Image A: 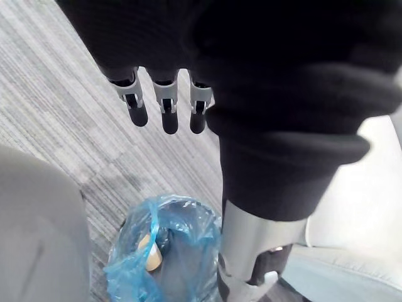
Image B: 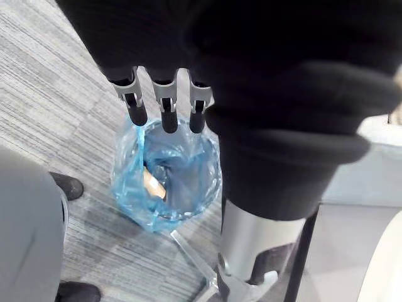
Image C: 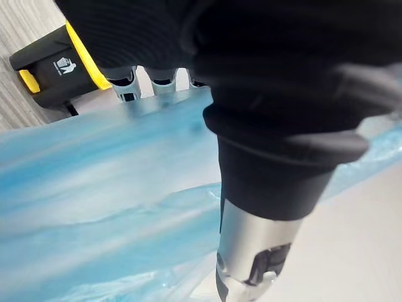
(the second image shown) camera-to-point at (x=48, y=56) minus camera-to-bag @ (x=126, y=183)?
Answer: about 18.3 centimetres
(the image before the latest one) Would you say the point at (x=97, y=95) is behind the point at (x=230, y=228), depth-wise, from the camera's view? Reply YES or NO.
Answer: YES
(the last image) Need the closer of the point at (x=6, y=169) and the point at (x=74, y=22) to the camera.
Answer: the point at (x=74, y=22)
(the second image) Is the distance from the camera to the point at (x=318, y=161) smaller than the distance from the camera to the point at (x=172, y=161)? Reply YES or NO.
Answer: YES
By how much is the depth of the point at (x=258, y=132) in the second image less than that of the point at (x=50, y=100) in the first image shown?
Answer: 44.9 centimetres
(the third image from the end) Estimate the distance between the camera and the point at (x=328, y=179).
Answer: about 6.3 centimetres
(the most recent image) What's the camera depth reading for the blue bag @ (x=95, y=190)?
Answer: about 11.1 centimetres
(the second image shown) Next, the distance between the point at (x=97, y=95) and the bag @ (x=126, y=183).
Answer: about 37.4 centimetres
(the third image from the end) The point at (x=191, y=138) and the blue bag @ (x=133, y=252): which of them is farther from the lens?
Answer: the point at (x=191, y=138)
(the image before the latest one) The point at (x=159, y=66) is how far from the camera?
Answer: about 7.3 centimetres
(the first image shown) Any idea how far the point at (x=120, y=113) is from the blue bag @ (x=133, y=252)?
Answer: about 42.5 centimetres
